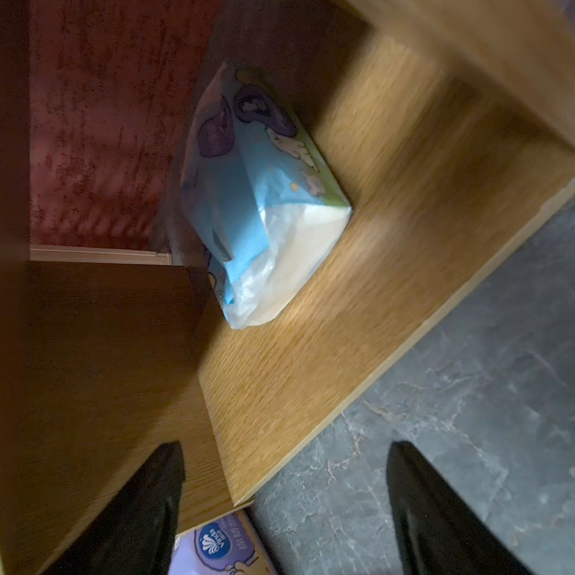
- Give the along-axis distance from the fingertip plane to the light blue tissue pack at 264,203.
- About 8.6 cm
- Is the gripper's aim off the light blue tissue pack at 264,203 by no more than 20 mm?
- No
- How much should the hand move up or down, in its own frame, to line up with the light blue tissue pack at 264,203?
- 4.8 cm up
